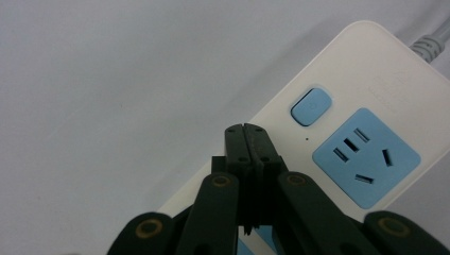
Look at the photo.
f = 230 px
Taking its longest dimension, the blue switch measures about two centimetres.
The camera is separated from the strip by ten centimetres.
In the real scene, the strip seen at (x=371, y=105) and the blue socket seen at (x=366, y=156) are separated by two centimetres, point to point.
